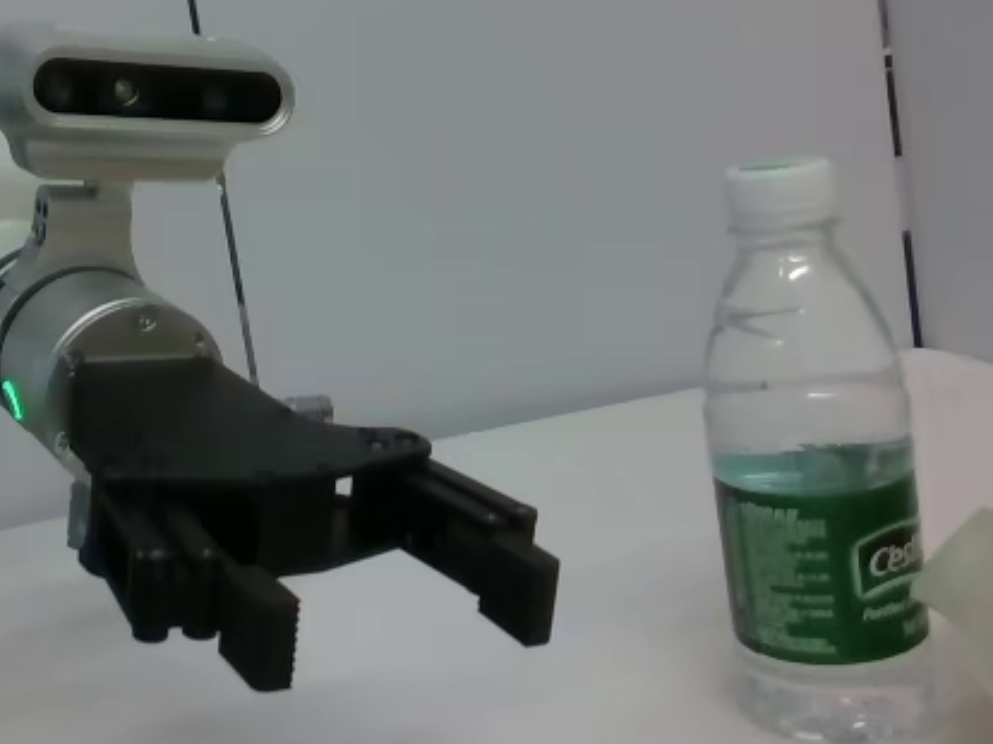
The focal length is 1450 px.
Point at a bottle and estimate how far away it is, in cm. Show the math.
Pixel: (802, 366)
Edge pixels: (782, 161), (840, 741)
Apparent span = √((840 − 782)² + (741 − 161)²) = 583 px
Real span ≈ 17.7 cm
Depth = focal length × real span ÷ apparent span = 1450 × 17.7 ÷ 583 = 44.0 cm
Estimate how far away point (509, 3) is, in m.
0.845
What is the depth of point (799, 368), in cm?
43.5
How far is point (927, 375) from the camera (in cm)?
82.7
